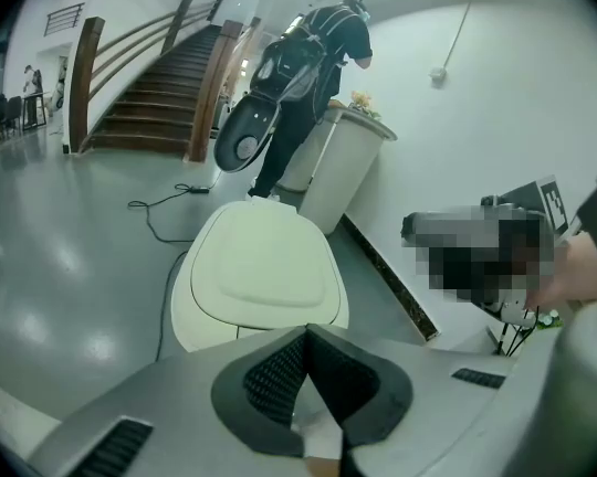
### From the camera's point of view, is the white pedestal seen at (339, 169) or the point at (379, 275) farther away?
The point at (379, 275) is more distant.

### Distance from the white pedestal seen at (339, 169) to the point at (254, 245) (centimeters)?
83.9 centimeters

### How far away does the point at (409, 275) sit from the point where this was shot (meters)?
It's about 0.881 meters away.

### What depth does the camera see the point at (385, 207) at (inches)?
About 41.9 inches from the camera.

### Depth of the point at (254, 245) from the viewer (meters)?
Roughly 0.225 meters.

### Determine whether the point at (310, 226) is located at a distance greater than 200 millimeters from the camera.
yes

